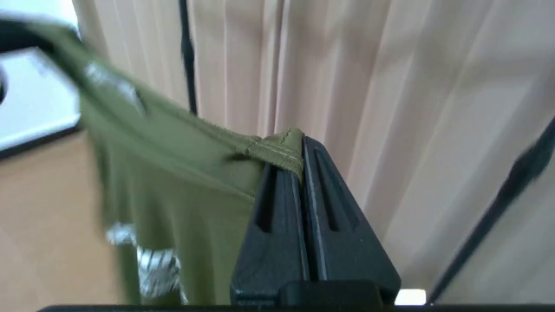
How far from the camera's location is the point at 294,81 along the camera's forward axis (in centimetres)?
84.9

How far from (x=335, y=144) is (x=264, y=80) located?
29.8cm

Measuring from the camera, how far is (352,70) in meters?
0.749

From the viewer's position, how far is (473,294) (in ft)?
2.501

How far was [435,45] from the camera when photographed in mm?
623

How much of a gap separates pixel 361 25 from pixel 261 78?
1.088ft

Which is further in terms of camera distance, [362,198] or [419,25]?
[362,198]

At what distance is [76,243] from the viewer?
3.500ft

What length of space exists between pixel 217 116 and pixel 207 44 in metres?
0.258

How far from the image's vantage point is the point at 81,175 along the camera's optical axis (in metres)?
1.355

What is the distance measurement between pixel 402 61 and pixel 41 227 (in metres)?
1.415

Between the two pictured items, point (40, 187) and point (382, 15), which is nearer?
point (382, 15)

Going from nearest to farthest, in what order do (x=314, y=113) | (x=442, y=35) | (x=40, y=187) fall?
(x=442, y=35), (x=314, y=113), (x=40, y=187)

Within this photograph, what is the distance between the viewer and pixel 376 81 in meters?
0.741

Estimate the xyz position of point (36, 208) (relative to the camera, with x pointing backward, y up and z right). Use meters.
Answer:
(-1.191, -0.227, -1.015)

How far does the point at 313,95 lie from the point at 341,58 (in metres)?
0.144

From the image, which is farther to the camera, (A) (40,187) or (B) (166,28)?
(A) (40,187)

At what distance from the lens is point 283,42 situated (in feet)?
2.558

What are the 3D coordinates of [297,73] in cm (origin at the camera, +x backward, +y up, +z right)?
(-83.0, 24.1, 6.7)

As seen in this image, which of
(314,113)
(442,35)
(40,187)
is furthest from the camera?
(40,187)

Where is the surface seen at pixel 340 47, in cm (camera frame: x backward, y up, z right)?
(-70.9, 27.2, 16.5)

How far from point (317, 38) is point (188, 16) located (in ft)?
1.438

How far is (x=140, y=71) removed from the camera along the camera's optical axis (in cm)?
110.4
